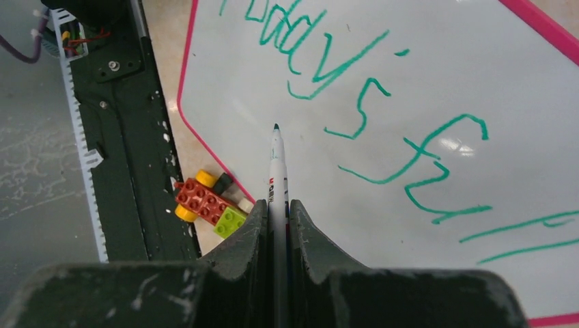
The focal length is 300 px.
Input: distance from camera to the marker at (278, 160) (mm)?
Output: 158 mm
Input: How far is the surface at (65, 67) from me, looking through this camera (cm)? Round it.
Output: 41 cm
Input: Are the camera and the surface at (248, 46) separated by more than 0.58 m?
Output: no
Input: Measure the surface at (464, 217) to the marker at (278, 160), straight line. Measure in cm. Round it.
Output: 13 cm
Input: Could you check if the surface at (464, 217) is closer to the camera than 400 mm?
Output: yes
